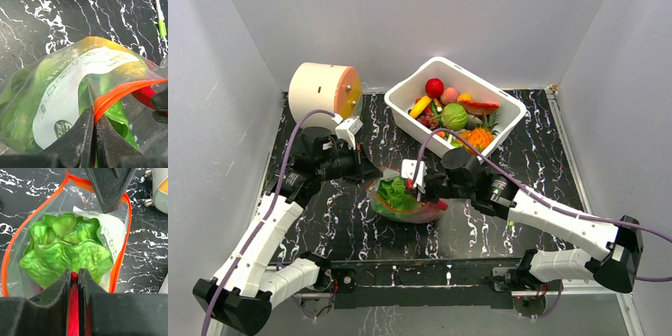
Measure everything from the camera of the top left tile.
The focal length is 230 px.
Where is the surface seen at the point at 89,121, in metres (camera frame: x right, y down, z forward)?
(0.003, 0.019, 0.116)

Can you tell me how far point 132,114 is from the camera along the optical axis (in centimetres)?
48.8

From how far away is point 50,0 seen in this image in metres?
0.407

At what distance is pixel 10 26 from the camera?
37.0cm

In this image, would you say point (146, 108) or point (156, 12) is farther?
point (156, 12)

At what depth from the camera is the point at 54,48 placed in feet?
1.330

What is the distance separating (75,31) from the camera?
429mm

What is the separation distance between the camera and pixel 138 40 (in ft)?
1.673

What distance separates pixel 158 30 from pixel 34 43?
31.6cm

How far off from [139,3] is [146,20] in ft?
0.137

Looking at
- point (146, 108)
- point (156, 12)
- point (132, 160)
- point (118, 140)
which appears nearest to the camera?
point (132, 160)

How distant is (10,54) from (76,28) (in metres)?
0.135

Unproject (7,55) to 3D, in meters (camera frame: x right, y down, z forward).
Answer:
(-0.120, -0.045, 0.365)

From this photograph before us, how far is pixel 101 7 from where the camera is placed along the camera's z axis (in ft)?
1.520

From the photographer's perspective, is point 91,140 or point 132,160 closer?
point 132,160

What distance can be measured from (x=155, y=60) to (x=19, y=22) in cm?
32.1

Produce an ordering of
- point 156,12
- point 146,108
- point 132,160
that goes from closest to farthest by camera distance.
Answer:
point 132,160, point 146,108, point 156,12

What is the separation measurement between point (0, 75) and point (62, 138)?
291mm

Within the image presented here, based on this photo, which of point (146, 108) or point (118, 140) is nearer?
point (118, 140)

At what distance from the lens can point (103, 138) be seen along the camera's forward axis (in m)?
0.092

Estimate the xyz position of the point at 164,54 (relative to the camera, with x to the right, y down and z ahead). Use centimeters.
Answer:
(20.0, -7.2, 55.1)

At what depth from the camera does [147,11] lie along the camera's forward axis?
0.530m
